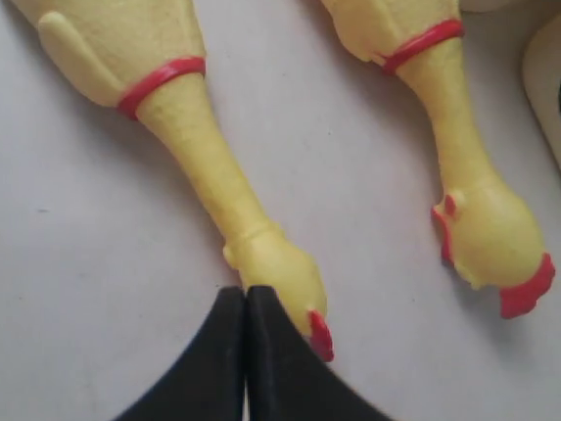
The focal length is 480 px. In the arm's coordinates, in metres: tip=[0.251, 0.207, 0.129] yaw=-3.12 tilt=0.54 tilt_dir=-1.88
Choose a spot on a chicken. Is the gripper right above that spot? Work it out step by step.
Chicken: at (122, 37)
Spot straight below the gripper: (186, 290)
Error right in the picture ~ -0.038 m
Error up in the picture ~ 0.117 m
Picture right, in the arm's axes = (cos(yaw), sin(yaw)) = (cos(-3.12), sin(-3.12)) = (-1.000, -0.022)
Picture up, in the arm's axes = (-sin(yaw), cos(yaw)) = (0.022, -1.000)
Move = error right * picture right + error up * picture up = -0.038 * (-1.000, -0.022) + 0.117 * (0.022, -1.000) = (0.041, -0.116) m
Target = tip + move = (0.251, 0.207) + (0.041, -0.116) = (0.292, 0.091) m
Distance to move = sqrt(0.041**2 + (-0.116)**2) = 0.123 m
Lined up (within 0.02 m)? 0.123 >= 0.02, so no
